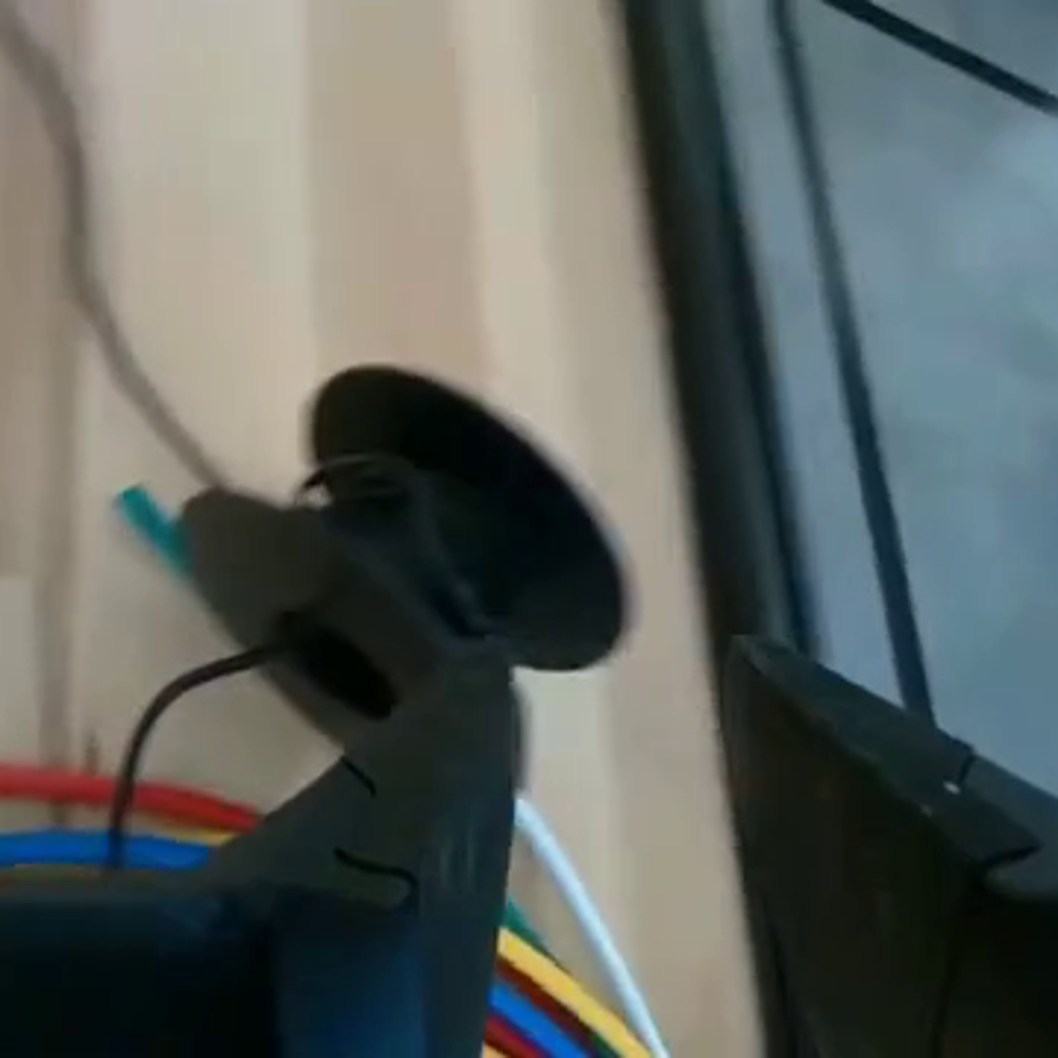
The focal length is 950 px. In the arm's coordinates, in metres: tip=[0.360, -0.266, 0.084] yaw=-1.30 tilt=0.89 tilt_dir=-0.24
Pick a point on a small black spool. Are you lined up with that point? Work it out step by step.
Small black spool: pixel (430, 553)
Where the gripper would land, going straight down: (335, 770)
Offset right in the image ≈ -0.009 m (measured in the arm's xy plane; from this camera angle, the point appears right of the landing spot)
Offset up in the image ≈ 0.025 m
Image right, in the arm's axes = (cos(yaw), sin(yaw)) = (cos(-1.30), sin(-1.30)) = (0.267, -0.964)
Image up, in the arm's axes = (-sin(yaw), cos(yaw)) = (0.964, 0.267)
Move = offset right * image right + offset up * image up = -0.009 * (0.267, -0.964) + 0.025 * (0.964, 0.267) = (0.022, 0.015) m
Goal = tip + move = (0.360, -0.266) + (0.022, 0.015) = (0.382, -0.251) m
Distance to move = sqrt(0.022^2 + 0.015^2) = 0.027 m
Lined up (within 0.02 m)? 0.027 >= 0.02, so no
